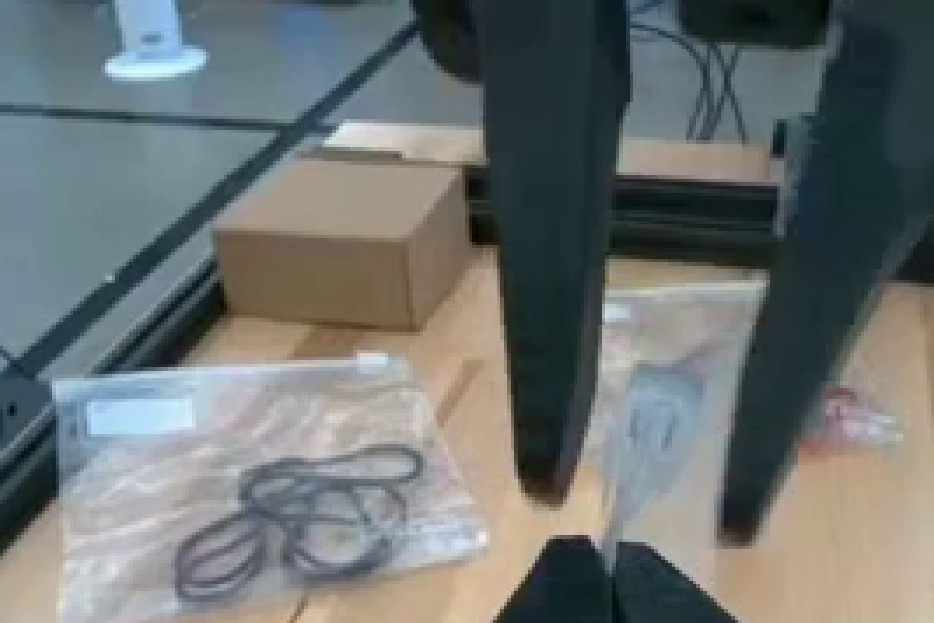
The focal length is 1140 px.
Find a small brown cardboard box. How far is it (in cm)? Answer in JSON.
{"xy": [344, 250], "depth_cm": 57.3}
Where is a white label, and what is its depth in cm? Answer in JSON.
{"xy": [120, 418], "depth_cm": 50.0}
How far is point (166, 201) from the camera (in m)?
2.691
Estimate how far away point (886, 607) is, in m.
0.411
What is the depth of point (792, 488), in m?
0.470
